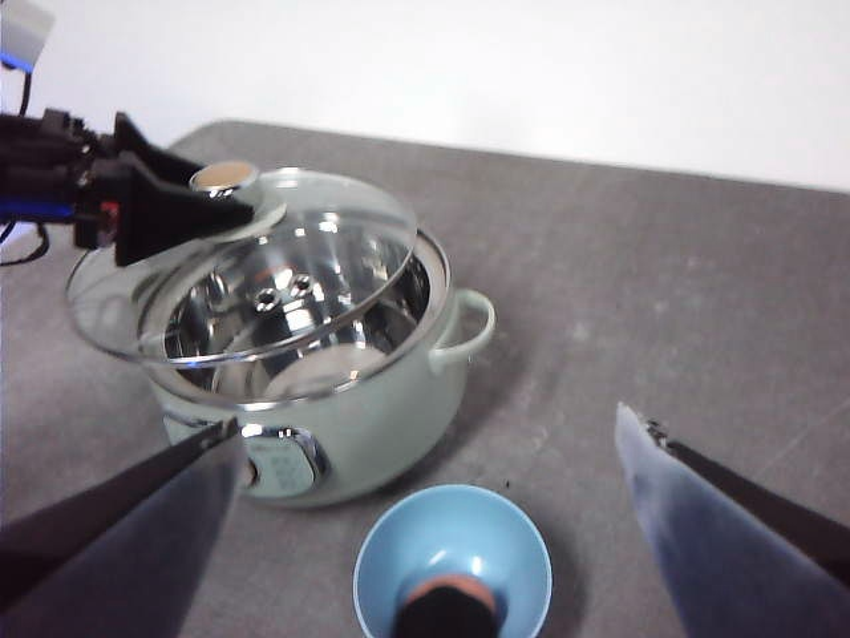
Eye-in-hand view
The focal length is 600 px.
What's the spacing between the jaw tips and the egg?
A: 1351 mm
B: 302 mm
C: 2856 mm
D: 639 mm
B

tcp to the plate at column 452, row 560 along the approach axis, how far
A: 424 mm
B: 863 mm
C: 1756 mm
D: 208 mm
D

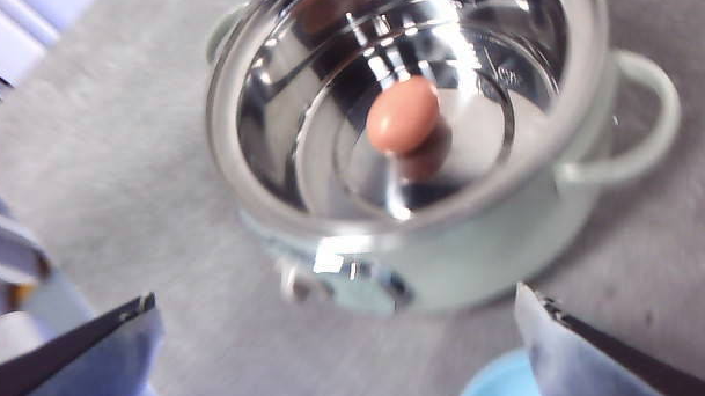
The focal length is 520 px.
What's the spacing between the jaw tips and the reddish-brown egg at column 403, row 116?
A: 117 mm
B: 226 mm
B

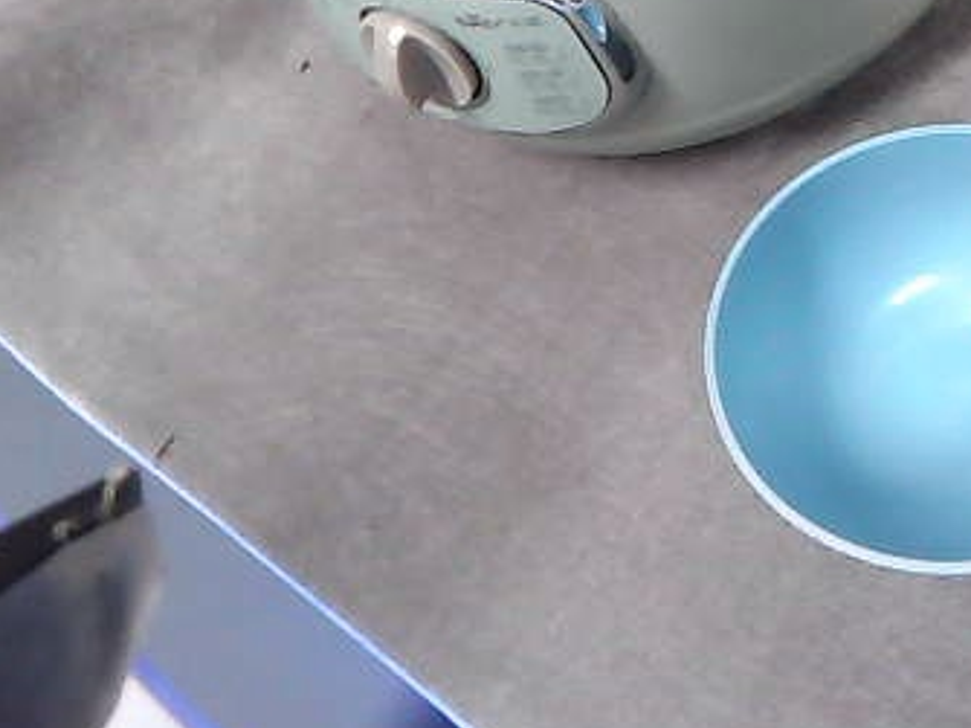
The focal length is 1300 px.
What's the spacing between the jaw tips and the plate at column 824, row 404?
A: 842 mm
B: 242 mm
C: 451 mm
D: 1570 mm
B

